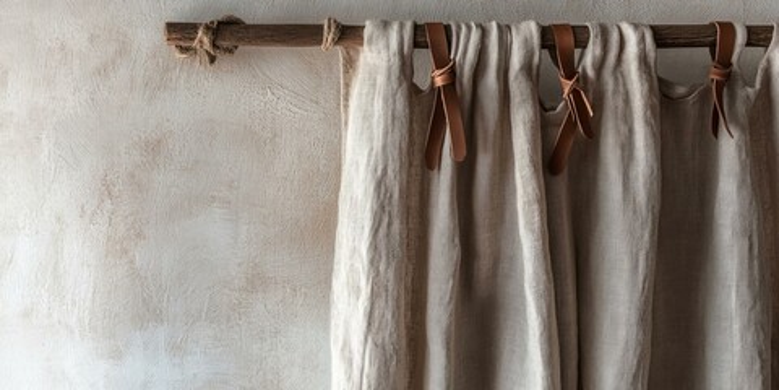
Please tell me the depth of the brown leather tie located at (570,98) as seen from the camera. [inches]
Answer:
It's roughly 68.1 inches from the lens.
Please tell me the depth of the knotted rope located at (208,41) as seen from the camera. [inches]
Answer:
It's roughly 70.2 inches from the lens.
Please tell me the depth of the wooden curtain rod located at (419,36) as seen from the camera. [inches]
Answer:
It's roughly 69.4 inches from the lens.
